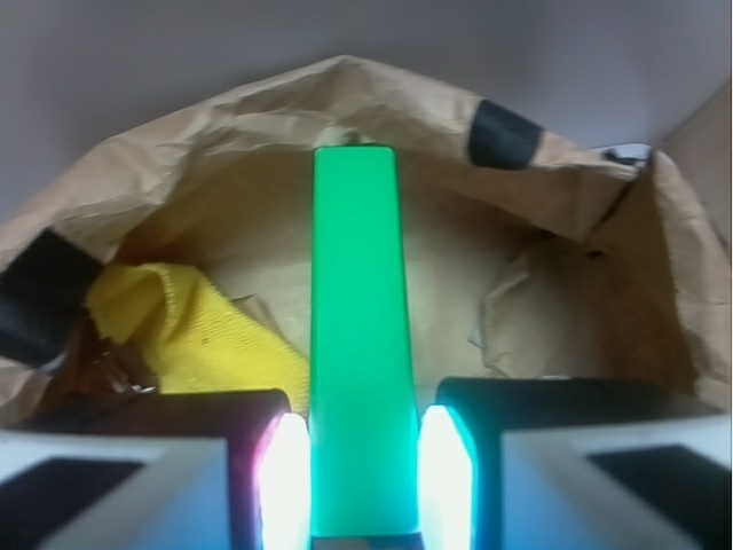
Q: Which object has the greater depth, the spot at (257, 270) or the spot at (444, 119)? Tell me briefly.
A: Looks like the spot at (257, 270).
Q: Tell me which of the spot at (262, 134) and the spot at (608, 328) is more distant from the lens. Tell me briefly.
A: I'd go with the spot at (608, 328).
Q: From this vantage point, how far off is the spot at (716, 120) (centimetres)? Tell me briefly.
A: It's about 17.0 centimetres away.
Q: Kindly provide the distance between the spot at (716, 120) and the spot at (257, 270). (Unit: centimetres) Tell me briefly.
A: Around 25.1 centimetres.
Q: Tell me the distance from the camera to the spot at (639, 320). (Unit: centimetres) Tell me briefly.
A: 17.0 centimetres, roughly.
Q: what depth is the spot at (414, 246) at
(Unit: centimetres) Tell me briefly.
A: The depth is 20.0 centimetres.
